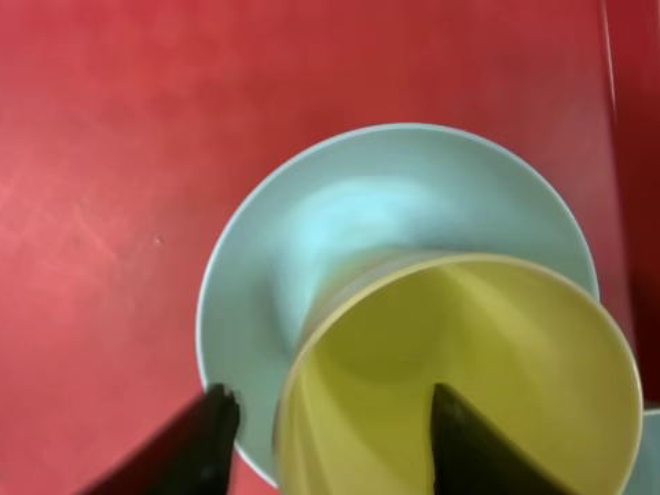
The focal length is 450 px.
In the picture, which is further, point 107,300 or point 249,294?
point 107,300

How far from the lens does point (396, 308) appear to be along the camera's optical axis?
0.149 metres

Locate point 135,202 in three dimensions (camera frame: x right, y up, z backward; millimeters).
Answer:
(-72, 17, -166)

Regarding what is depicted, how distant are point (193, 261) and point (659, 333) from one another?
192 millimetres

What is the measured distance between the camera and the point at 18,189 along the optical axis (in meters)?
0.163

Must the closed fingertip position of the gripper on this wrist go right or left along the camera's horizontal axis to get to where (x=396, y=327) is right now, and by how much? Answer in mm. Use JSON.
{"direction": "right", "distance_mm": 23}

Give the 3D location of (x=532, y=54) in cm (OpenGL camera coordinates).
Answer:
(7.9, 7.5, -17.2)

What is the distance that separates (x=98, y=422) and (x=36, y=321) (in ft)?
0.152

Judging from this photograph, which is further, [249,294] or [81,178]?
[81,178]

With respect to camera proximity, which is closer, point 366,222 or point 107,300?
point 366,222

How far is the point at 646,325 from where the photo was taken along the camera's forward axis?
0.185 m

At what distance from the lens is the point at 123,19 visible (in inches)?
6.24

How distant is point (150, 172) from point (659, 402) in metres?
0.230

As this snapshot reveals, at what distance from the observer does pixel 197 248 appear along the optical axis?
6.70 inches

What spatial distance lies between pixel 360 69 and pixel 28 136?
124 mm

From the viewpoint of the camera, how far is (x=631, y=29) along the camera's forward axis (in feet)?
0.543

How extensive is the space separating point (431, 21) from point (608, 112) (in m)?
0.081

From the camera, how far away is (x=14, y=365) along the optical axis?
170 mm

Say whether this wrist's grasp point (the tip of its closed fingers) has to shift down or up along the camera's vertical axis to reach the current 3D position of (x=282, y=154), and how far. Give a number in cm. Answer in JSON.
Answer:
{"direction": "up", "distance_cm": 6.9}

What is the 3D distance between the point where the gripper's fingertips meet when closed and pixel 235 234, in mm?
58

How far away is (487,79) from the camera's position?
17.2 cm

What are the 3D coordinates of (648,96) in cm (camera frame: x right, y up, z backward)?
(12.1, 5.7, -16.7)

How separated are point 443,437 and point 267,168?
11.9 centimetres

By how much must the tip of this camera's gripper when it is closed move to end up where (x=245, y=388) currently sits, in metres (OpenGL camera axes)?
(-0.025, -0.008, -0.038)

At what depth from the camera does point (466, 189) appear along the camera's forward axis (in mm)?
134
